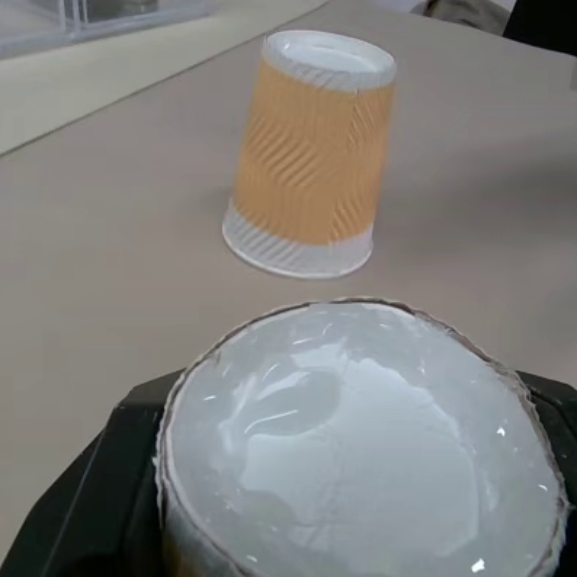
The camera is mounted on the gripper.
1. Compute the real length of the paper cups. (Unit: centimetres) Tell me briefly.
A ruler laid along the paper cups would read about 10.1 centimetres.
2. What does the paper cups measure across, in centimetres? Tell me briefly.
To grasp the paper cups, the gripper must open about 6.0 centimetres.
